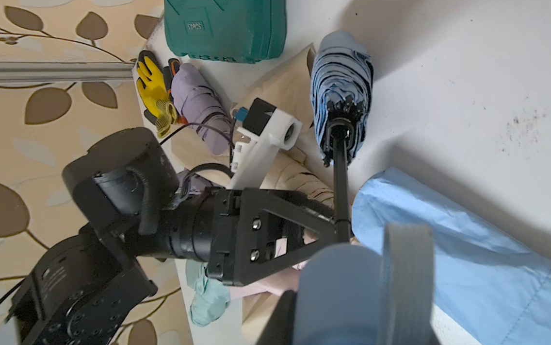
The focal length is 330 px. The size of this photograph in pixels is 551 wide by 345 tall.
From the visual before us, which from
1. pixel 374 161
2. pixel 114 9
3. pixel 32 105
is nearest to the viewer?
pixel 374 161

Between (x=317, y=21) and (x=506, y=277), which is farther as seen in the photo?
(x=317, y=21)

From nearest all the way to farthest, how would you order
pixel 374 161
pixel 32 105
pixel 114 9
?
1. pixel 374 161
2. pixel 114 9
3. pixel 32 105

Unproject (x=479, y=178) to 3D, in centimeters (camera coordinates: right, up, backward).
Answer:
(16.4, -0.5, -23.7)

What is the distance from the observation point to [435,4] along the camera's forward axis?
0.23m

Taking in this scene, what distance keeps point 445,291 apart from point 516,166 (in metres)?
0.12

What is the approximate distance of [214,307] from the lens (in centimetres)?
64.2

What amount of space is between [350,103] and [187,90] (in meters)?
0.40

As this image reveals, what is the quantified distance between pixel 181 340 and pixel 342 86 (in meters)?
0.88

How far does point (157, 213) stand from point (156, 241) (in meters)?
0.03

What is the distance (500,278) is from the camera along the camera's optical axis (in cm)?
22.5

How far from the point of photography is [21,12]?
0.66 meters

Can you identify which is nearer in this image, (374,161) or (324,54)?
(324,54)

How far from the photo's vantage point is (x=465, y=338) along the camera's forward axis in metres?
0.28

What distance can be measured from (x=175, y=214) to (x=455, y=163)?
0.25 m

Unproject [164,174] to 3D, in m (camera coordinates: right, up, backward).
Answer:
(-0.093, 0.002, -0.317)

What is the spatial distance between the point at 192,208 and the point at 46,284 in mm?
120

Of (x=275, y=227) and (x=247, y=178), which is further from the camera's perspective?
(x=247, y=178)

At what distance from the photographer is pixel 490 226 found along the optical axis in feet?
0.76

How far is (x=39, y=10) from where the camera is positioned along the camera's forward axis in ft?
2.17

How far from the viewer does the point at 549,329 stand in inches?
8.04

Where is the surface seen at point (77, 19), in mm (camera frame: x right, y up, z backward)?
(-377, 284, -704)

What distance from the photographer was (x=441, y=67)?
240 mm
